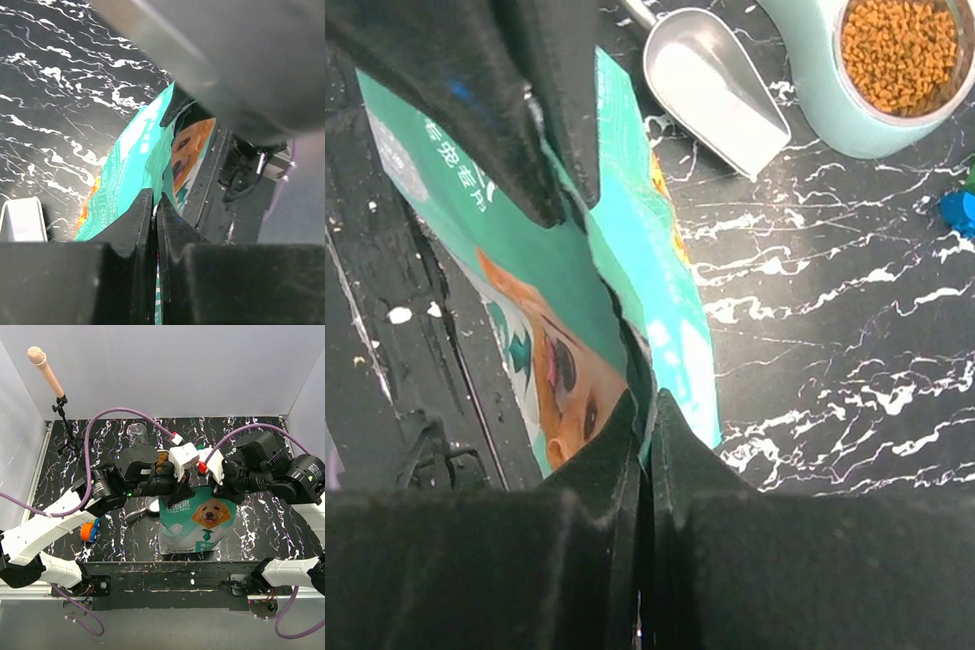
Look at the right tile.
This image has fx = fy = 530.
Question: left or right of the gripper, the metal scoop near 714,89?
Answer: right

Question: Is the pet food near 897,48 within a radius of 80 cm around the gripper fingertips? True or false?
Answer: True.

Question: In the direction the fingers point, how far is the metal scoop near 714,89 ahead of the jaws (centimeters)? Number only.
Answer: 36.0

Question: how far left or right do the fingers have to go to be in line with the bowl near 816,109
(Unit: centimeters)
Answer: right: 14.1

